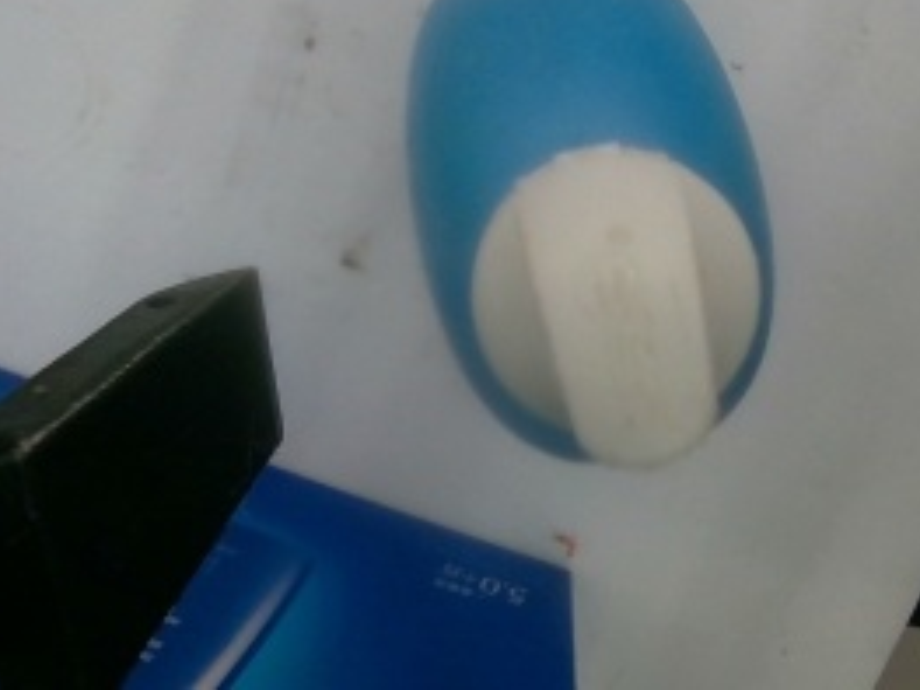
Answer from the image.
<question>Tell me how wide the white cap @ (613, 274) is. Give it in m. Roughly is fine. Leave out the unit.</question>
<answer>0.03</answer>
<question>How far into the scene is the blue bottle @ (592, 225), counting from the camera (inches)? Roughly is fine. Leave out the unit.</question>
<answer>3</answer>
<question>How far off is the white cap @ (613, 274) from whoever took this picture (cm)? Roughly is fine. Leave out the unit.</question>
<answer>8</answer>
